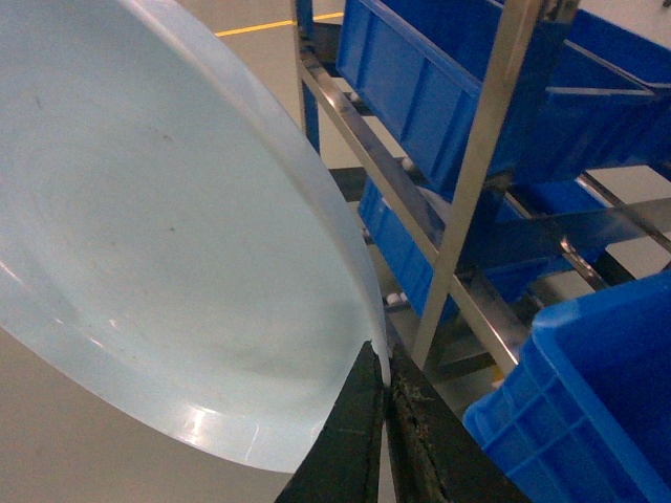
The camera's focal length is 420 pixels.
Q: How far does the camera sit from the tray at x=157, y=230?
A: approx. 122mm
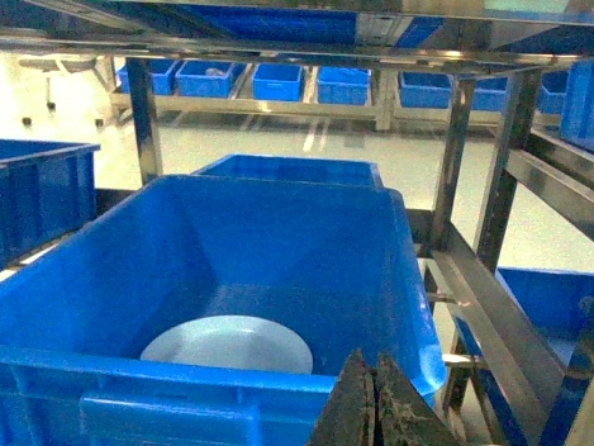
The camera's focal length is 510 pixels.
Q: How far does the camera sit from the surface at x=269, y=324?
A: approx. 621mm
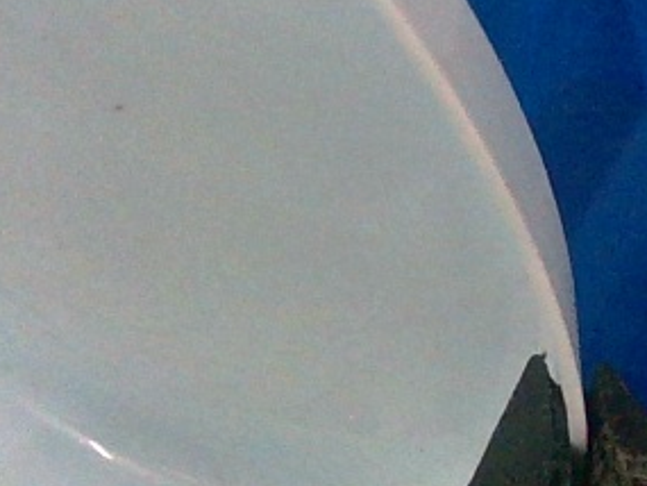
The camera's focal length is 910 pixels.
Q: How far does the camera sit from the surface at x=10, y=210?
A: approx. 163mm
